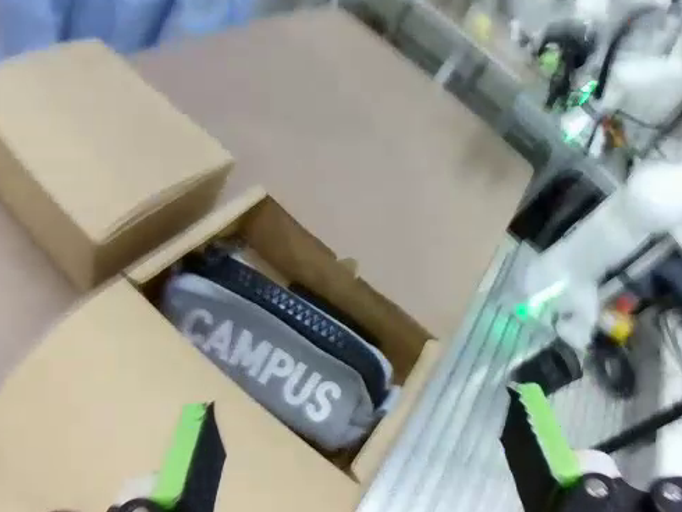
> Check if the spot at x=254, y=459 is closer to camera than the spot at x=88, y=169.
yes
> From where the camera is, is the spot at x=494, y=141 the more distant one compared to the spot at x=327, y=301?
yes
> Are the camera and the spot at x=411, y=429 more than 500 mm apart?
yes
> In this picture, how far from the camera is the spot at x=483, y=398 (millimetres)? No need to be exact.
767 mm
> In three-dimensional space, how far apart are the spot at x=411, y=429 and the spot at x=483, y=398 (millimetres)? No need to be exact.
165 mm
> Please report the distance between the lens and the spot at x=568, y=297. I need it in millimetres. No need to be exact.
899 mm
